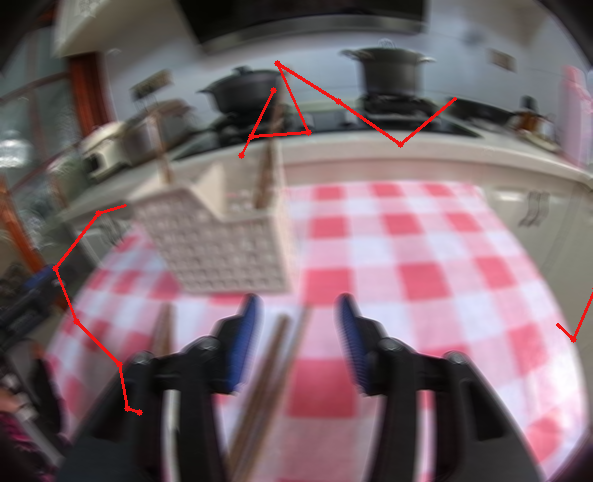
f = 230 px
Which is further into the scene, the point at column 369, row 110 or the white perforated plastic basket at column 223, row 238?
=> point at column 369, row 110
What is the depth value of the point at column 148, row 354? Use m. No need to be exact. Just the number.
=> 0.06
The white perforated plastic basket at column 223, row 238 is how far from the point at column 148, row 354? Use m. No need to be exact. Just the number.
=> 0.15
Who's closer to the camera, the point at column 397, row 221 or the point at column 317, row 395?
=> point at column 317, row 395
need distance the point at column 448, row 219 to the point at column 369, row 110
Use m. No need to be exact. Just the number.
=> 0.41
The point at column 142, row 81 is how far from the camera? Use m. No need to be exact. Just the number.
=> 0.75
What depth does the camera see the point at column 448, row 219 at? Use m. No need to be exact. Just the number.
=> 0.31
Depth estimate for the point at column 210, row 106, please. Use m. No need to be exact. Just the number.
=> 0.87
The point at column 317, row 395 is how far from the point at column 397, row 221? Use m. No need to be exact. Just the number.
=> 0.27
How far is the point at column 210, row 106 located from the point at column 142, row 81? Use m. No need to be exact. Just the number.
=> 0.47
